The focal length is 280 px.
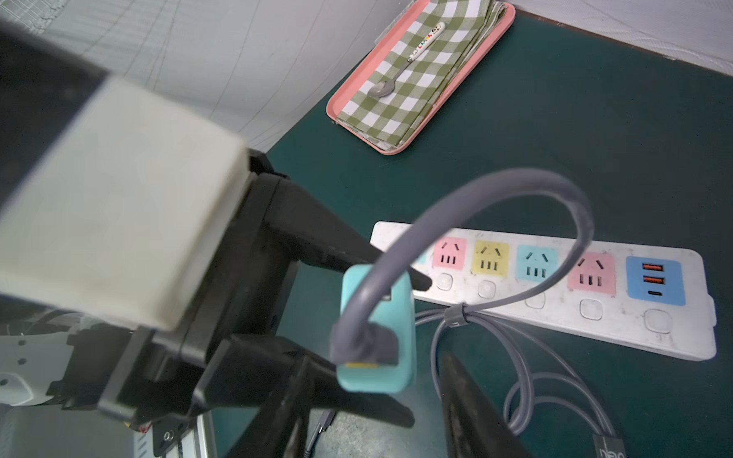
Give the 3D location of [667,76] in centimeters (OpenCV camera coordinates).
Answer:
(35.4, -16.7, 30.9)

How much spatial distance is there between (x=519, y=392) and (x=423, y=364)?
0.091m

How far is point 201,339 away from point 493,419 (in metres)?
0.086

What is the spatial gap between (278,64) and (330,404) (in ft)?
1.977

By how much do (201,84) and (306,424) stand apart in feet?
1.992

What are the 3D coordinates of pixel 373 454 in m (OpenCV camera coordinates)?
(0.008, 0.214, 0.294)

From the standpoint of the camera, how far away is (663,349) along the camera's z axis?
0.213 metres

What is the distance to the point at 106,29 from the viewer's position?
1.385ft

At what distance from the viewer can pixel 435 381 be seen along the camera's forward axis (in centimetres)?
29.2

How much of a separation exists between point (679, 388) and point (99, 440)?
74.6 centimetres

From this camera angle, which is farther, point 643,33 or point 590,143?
point 643,33

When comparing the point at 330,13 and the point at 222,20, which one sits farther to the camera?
the point at 330,13

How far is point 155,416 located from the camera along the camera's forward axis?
3.86 inches

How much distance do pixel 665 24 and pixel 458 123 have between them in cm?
26.6

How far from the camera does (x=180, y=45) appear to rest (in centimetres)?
47.1

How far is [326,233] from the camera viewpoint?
0.367ft

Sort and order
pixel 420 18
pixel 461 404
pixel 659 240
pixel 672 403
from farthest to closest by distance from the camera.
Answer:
pixel 420 18
pixel 659 240
pixel 672 403
pixel 461 404

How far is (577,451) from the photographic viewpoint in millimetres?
231

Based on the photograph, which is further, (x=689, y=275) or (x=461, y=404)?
(x=689, y=275)

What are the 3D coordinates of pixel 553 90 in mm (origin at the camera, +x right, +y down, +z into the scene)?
(255, -177, 365)

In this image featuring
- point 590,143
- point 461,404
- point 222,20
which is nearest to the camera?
point 461,404

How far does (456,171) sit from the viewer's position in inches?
14.96

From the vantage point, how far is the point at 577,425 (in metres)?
0.237
